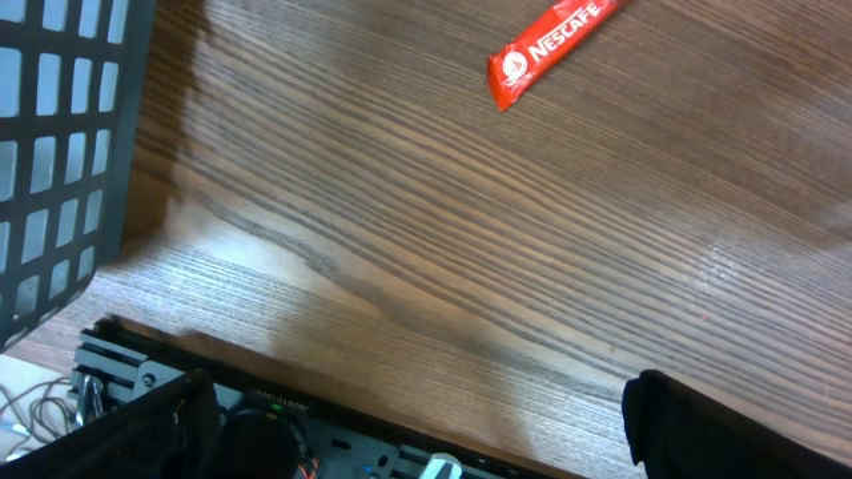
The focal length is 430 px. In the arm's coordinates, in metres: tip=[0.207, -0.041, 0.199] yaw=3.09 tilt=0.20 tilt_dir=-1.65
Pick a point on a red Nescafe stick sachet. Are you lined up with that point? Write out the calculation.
Red Nescafe stick sachet: at (549, 31)
Going straight down, the gripper lands at: (424, 210)
Gap right in the image ≈ 0.075 m
Gap up in the image ≈ 0.116 m
Image right, in the arm's axes = (cos(yaw), sin(yaw)) = (cos(3.09), sin(3.09)) = (-0.999, 0.052)
Image up, in the arm's axes = (-sin(yaw), cos(yaw)) = (-0.052, -0.999)
Move = gap right · image right + gap up · image up = 0.075 · (-0.999, 0.052) + 0.116 · (-0.052, -0.999) = (-0.081, -0.112) m
Target = tip + move = (0.207, -0.041) + (-0.081, -0.112) = (0.126, -0.153) m
Length of the move = √((-0.081)² + (-0.112)²) = 0.138 m
Lined up (within 0.02 m)? 0.138 ≥ 0.02, so no
